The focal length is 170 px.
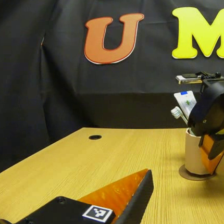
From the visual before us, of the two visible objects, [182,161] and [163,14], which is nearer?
[182,161]

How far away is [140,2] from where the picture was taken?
25.87 inches

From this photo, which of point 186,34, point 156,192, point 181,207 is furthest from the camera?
point 186,34

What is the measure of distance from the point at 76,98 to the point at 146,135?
0.379 m

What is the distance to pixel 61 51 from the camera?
2.461ft

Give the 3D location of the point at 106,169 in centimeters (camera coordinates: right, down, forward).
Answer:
(-2.4, 15.5, 39.1)

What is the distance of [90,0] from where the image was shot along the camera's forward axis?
0.733 metres

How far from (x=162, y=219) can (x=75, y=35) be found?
848mm

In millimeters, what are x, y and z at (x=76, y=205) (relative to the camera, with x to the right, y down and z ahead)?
(-31, 64, 90)

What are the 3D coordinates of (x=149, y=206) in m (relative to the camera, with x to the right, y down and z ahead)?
(0.042, 0.180, 0.239)

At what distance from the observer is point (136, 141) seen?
56.0cm

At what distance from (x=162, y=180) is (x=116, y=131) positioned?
0.412 metres

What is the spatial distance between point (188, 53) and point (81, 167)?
2.034ft

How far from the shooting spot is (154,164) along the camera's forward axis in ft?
1.259

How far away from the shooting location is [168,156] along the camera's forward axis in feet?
1.366

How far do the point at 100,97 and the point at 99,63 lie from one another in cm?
16.8

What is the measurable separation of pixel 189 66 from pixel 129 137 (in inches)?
16.02

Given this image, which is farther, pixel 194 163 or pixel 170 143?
pixel 170 143

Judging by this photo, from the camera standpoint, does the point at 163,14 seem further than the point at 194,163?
Yes

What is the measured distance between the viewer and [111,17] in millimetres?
705

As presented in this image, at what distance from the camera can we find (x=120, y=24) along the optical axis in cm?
69.2

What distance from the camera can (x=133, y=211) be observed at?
95 millimetres

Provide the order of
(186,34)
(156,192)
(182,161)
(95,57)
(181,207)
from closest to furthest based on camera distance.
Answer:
(181,207) < (156,192) < (182,161) < (186,34) < (95,57)
